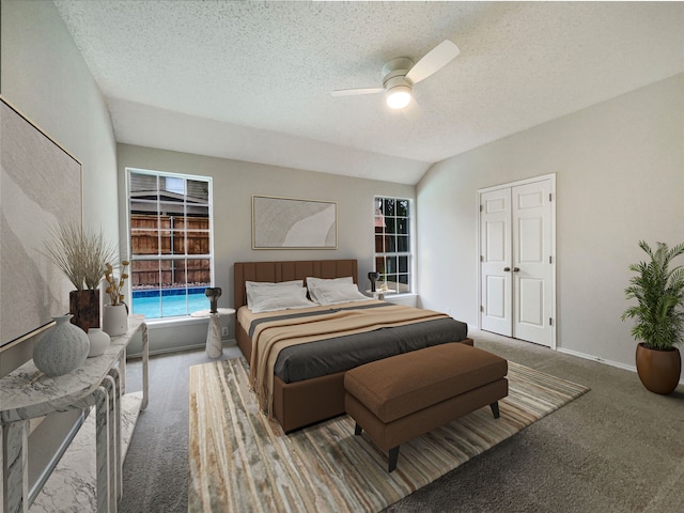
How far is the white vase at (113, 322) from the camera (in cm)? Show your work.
Edge pixels: (115, 305), (115, 336)
Actual span ~ 21.4 cm
Apparent span = 336 - 305 = 31 px
Focal length ~ 280 px
Distance = focal length * actual span / apparent span = 280 * 21.4 / 31 = 193.3 cm
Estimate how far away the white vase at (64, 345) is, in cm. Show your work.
Edge pixels: (72, 316), (35, 367)
Actual span ~ 27.0 cm
Apparent span = sqrt((72 - 35)**2 + (367 - 316)**2) = 63 px
Distance = focal length * actual span / apparent span = 280 * 27.0 / 63 = 120.0 cm
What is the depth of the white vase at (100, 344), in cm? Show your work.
Edge pixels: (98, 328), (98, 356)
Actual span ~ 15.1 cm
Apparent span = 356 - 328 = 28 px
Distance = focal length * actual span / apparent span = 280 * 15.1 / 28 = 151.0 cm
